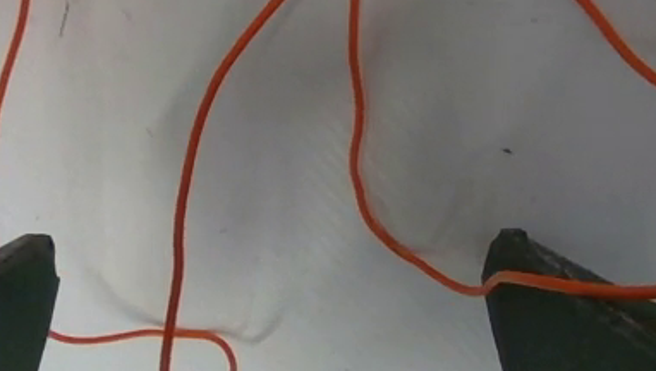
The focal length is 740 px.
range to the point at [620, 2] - 13.0 cm
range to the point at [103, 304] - 22.0 cm
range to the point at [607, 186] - 14.4 cm
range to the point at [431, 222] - 16.3 cm
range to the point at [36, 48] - 18.9 cm
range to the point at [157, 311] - 21.0 cm
